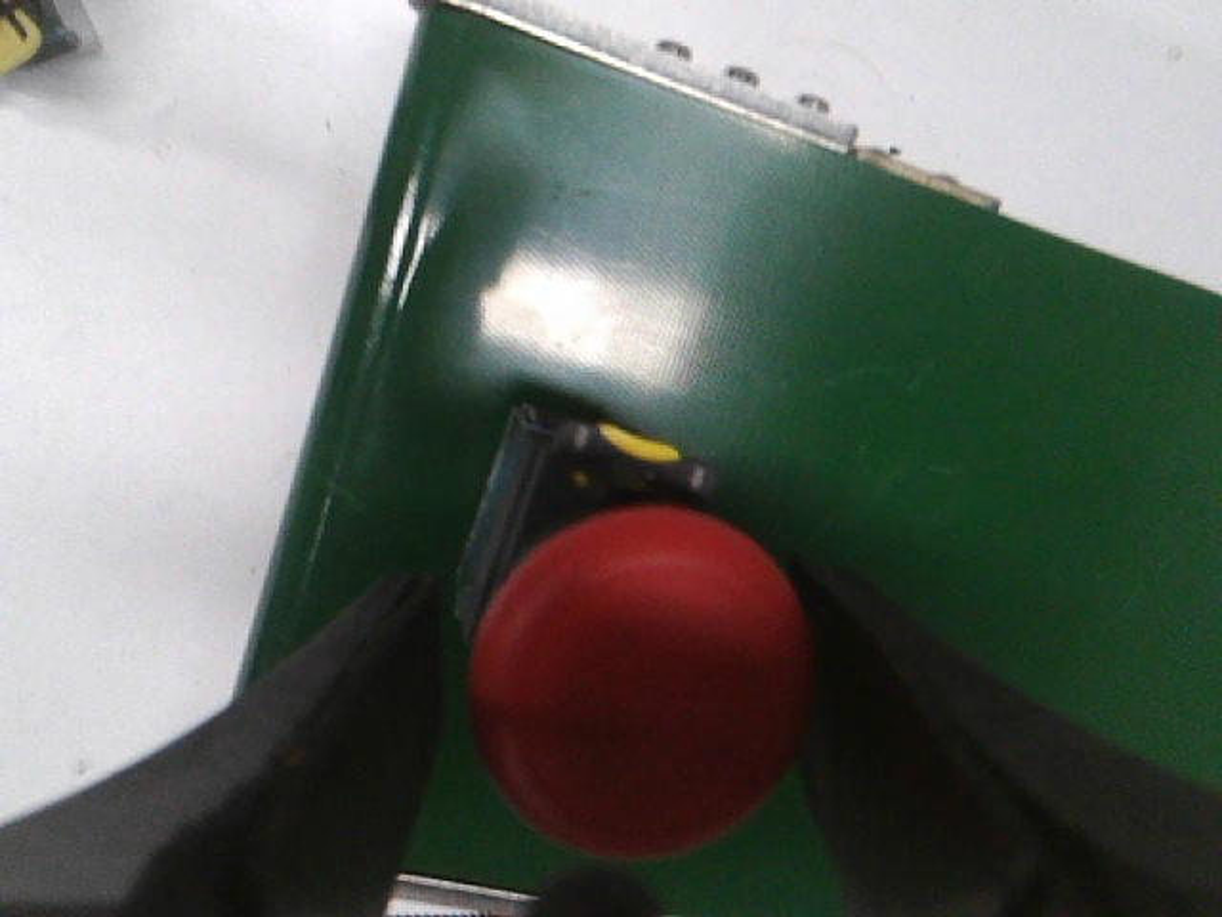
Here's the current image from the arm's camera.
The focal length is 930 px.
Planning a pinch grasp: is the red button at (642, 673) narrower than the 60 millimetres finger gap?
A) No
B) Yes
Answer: B)
